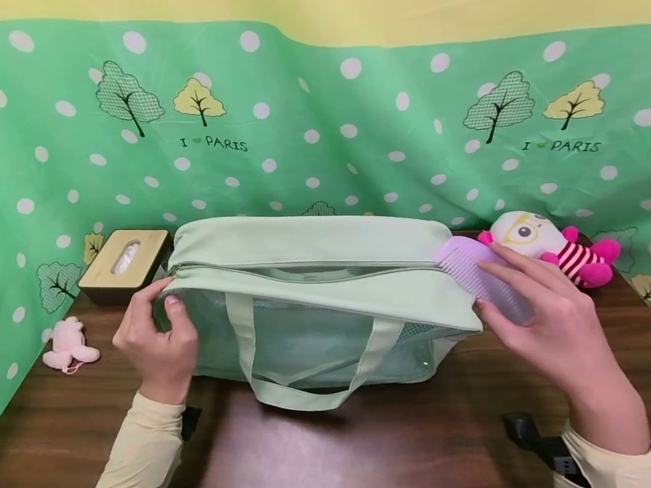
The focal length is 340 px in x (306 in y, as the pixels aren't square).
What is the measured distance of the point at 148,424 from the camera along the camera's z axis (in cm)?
32.3

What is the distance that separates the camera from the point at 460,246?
0.361 m

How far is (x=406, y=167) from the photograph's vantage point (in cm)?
58.9

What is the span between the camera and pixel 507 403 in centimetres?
48.7

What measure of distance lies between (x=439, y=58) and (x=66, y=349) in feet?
2.402

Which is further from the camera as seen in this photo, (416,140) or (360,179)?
(360,179)

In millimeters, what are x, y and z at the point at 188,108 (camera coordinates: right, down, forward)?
(-211, -232, 514)

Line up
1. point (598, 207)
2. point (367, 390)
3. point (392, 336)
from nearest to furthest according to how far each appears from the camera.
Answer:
point (392, 336) → point (367, 390) → point (598, 207)

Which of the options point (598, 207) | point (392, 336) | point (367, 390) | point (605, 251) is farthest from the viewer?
point (598, 207)

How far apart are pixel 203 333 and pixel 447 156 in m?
0.494

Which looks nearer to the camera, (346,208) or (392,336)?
(392,336)

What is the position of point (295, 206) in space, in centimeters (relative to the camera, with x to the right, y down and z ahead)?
(-6.1, -8.4, 68.4)

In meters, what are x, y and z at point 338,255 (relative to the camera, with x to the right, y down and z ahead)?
(0.014, 0.014, 0.377)

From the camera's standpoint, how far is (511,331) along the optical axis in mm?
320

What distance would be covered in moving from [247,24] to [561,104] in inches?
19.17

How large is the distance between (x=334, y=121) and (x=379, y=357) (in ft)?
1.305

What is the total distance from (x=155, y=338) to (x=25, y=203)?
1.267 ft

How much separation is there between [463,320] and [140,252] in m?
0.557

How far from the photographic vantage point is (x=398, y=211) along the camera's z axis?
68.7 cm

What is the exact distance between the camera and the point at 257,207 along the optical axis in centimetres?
68.2

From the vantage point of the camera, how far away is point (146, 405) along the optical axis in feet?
1.090

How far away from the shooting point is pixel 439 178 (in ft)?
2.001

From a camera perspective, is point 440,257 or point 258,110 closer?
point 440,257
